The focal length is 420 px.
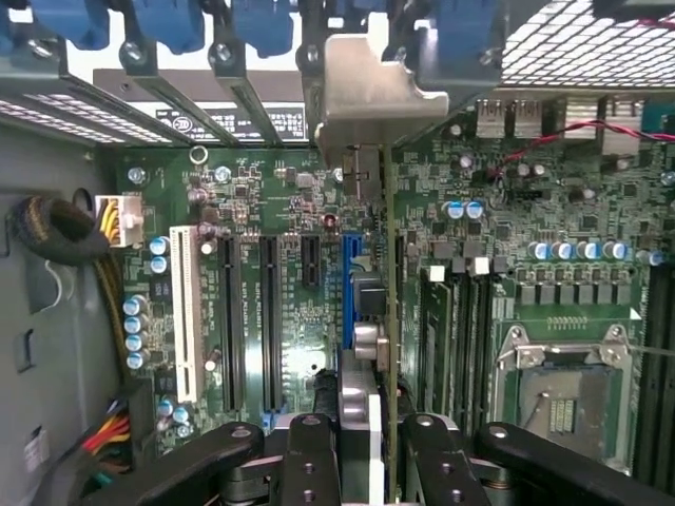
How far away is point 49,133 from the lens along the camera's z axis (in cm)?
15.2

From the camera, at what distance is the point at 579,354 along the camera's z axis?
221 millimetres

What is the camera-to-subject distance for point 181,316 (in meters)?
0.199

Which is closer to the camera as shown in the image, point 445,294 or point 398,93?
point 398,93

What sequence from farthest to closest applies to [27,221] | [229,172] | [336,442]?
[229,172] → [27,221] → [336,442]

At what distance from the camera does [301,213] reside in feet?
0.681

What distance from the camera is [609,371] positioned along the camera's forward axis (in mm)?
220

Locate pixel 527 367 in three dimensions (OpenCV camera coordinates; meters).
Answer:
(0.100, 0.058, 0.217)

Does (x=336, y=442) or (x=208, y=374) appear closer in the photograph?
(x=336, y=442)

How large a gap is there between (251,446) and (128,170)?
0.528ft

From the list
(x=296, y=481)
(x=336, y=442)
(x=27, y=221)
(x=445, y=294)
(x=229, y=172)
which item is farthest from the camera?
(x=229, y=172)

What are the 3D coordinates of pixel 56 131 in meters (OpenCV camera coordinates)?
(-0.103, -0.047, 0.151)

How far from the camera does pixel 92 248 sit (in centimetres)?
15.9

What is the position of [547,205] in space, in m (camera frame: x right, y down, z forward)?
(0.109, -0.027, 0.213)

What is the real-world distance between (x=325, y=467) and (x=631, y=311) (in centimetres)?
21.2

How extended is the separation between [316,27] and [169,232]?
0.467 feet

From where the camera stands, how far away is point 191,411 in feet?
0.706

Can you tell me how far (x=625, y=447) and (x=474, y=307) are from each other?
4.77 inches

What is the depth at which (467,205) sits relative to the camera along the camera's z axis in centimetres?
20.3

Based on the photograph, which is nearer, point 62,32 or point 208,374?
point 62,32

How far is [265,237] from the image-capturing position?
0.651 ft

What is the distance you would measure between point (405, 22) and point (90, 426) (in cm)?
20.7

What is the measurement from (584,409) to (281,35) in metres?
0.239
